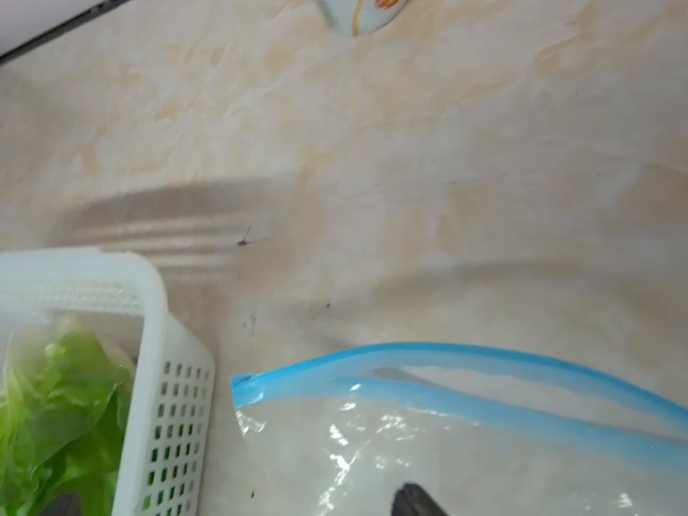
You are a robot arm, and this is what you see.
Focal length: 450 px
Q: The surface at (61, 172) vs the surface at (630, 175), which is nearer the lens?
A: The surface at (630, 175).
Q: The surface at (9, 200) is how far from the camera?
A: ~18.8 inches.
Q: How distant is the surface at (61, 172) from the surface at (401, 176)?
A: ~15.0 inches.
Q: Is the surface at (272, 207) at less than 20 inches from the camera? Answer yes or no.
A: Yes.
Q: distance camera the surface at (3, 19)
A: ~21.8 inches.
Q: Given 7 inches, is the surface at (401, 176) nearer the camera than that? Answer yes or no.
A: No.
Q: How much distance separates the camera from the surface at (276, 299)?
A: ~12.0 inches.
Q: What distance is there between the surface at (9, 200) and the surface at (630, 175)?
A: ~23.1 inches.
